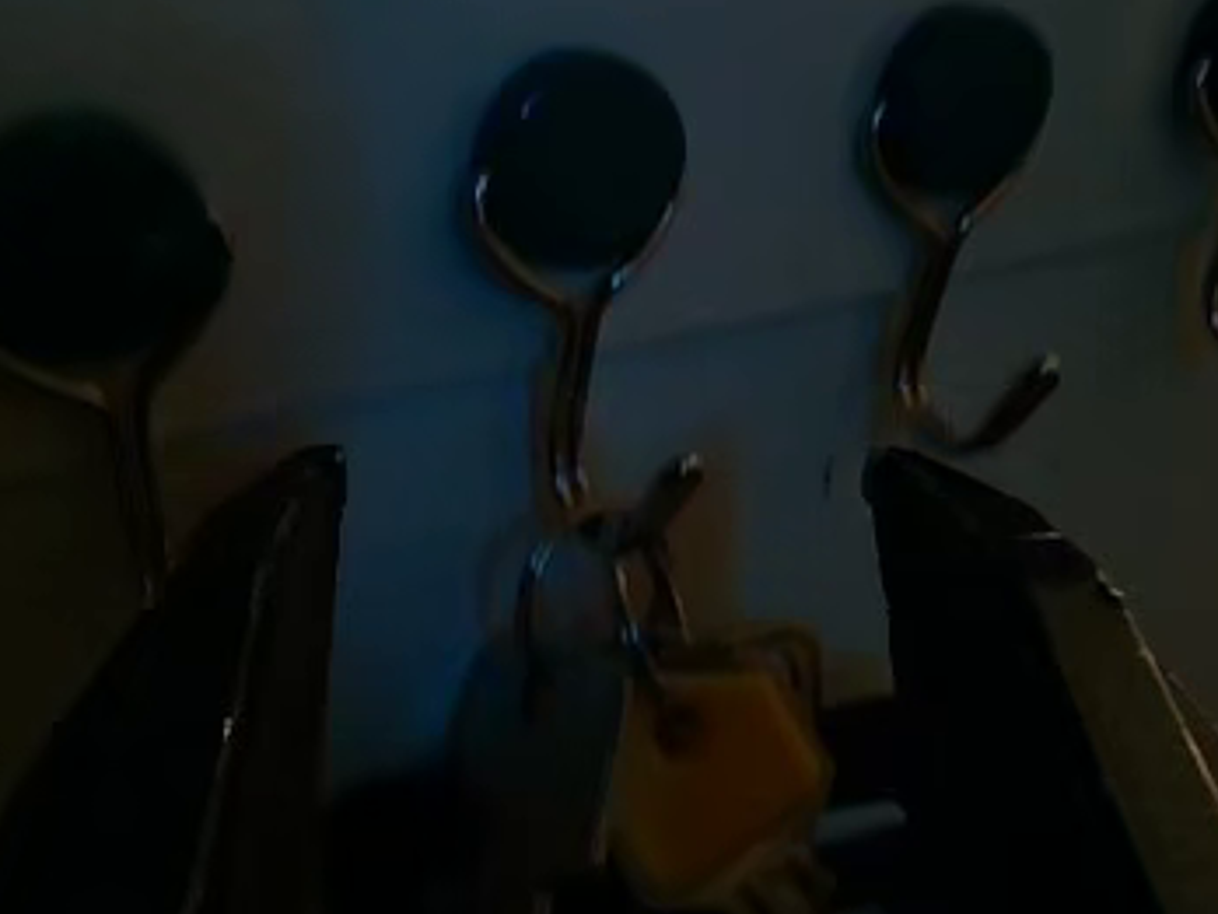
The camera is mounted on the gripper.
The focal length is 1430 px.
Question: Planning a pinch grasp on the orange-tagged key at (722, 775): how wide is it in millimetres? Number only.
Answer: 19

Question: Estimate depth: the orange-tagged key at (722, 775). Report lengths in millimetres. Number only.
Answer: 125

